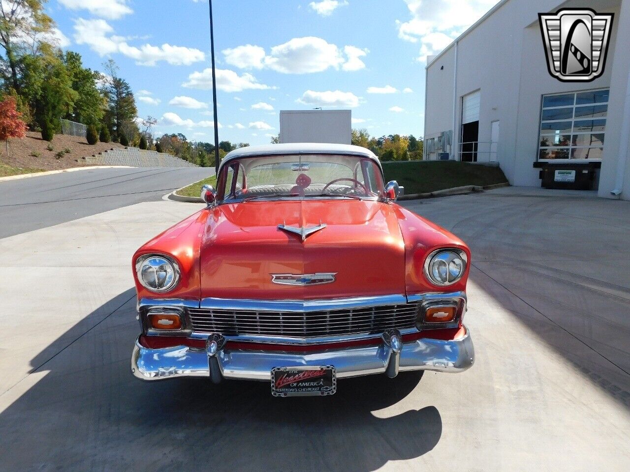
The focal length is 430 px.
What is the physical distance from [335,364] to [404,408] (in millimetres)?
662

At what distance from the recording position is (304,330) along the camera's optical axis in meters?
2.35

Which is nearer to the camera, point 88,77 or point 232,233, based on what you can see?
point 232,233

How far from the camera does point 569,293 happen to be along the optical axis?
15.0 ft

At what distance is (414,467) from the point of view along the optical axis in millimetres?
2102

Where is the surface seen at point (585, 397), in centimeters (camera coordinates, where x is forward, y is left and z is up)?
(267, -167, -100)

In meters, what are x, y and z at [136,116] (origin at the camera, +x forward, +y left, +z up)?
(65.75, 27.16, 18.12)

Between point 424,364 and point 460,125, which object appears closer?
point 424,364

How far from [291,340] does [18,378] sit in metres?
2.06

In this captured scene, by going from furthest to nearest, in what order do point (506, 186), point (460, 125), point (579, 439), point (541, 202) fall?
point (460, 125), point (506, 186), point (541, 202), point (579, 439)

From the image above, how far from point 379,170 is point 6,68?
159ft

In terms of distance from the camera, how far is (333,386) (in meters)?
2.24

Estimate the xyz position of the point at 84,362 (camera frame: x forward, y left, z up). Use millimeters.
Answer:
(3217, 1712, -941)

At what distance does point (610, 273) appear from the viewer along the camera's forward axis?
521 cm

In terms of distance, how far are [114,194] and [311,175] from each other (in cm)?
1336

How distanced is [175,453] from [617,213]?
10.6 meters

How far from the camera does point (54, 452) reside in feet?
7.34

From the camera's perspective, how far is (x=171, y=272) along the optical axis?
2398mm

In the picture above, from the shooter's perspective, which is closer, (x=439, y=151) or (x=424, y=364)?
(x=424, y=364)

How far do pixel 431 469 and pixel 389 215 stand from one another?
5.19 ft

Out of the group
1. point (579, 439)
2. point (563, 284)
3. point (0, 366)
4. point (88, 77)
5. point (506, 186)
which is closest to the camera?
point (579, 439)

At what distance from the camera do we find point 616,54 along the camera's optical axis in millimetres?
12156

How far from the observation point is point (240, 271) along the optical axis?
2365 mm
